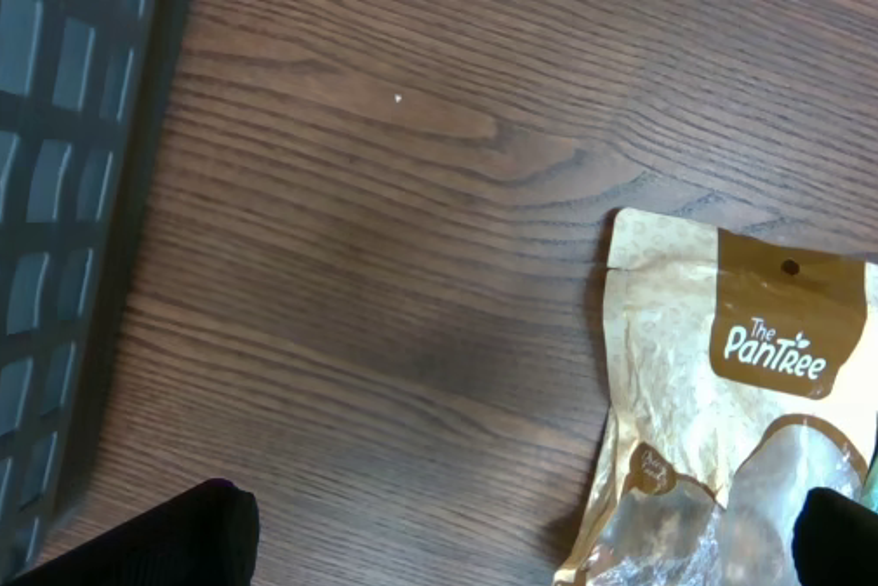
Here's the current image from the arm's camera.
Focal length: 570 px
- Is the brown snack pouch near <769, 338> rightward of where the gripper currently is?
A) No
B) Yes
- B
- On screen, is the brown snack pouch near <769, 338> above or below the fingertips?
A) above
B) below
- A
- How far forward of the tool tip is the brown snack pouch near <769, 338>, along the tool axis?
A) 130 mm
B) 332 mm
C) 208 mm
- A
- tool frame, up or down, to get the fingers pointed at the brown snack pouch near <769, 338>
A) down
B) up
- A
